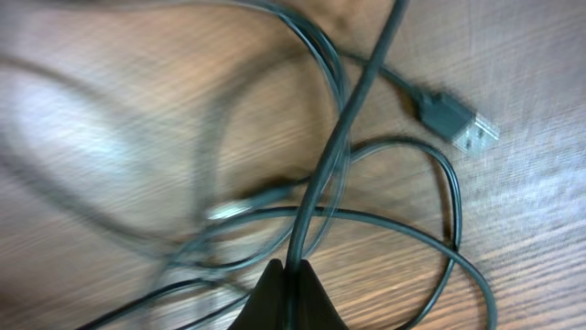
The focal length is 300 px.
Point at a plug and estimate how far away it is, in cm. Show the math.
Location: (446, 115)
Edges: (444, 138), (466, 106)
Span in pixels = sqrt((466 - 444)^2 + (138 - 106)^2) = 39 px
True span: about 1.4 cm
Distance = focal length * true span / span in pixels = 300 * 1.4 / 39 = 10.8 cm
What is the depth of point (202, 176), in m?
0.124
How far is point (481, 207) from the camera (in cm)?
13.0
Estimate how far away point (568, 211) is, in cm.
13.0
